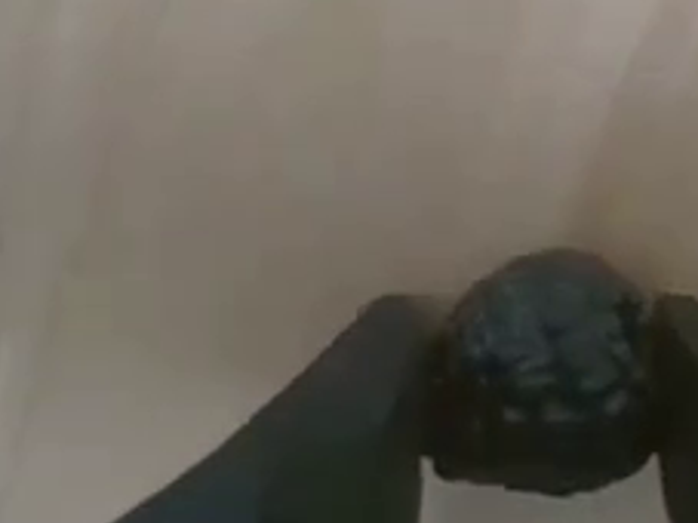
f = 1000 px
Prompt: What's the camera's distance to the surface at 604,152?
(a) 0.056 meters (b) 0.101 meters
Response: (b)

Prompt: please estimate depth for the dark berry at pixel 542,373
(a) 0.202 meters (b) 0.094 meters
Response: (b)

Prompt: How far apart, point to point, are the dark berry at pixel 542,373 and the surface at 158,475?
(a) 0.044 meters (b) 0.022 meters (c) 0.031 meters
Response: (a)

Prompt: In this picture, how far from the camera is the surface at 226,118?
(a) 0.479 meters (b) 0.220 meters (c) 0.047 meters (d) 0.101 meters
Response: (d)

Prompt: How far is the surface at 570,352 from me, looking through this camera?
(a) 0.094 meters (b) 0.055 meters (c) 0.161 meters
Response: (a)

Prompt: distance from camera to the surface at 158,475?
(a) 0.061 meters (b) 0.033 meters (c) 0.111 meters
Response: (c)

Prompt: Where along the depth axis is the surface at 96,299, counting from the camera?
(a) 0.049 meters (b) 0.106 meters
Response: (b)

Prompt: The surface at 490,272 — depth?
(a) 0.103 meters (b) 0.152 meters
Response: (a)

